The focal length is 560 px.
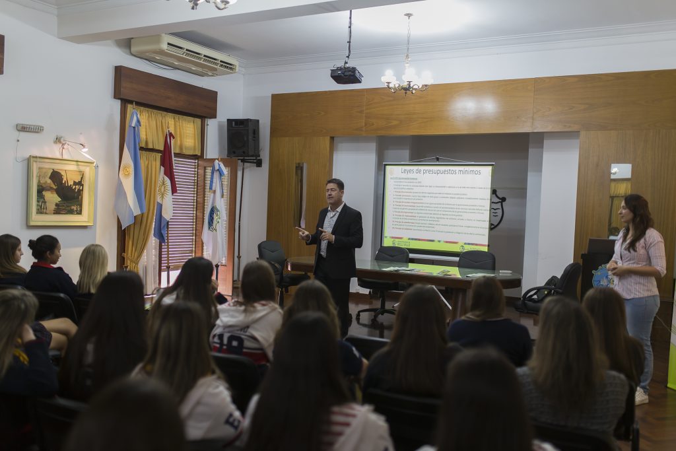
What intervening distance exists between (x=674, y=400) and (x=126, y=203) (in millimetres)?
5717

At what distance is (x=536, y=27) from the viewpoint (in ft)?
21.0

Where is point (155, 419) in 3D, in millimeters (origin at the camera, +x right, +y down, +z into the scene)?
(-288, 306, 880)

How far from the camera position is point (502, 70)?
692 centimetres

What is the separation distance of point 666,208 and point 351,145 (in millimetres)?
4061

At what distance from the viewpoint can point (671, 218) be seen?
6.05 m

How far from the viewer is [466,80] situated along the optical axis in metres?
7.13

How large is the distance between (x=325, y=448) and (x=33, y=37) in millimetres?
5948

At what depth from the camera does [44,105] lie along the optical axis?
589 cm

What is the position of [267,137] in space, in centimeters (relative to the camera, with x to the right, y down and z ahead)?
(-107, -133, 845)

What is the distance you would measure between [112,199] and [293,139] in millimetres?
2670

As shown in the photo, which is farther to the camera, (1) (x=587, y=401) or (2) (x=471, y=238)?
(2) (x=471, y=238)

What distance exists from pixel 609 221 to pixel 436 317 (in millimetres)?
5153

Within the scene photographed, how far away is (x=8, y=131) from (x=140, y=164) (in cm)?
143

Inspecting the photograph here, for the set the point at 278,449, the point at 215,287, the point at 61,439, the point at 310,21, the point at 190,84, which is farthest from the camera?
the point at 190,84

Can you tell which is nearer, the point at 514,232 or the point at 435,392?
the point at 435,392

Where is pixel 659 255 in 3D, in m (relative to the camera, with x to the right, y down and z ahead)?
(2.19, 0.20, 3.80)

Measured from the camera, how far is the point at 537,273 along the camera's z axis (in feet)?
23.4

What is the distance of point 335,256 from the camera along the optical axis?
4777 mm

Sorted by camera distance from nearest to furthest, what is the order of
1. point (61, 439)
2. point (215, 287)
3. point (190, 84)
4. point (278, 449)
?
point (278, 449), point (61, 439), point (215, 287), point (190, 84)

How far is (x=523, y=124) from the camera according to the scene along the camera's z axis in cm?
673

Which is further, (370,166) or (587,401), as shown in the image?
(370,166)

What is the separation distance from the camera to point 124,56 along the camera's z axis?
265 inches
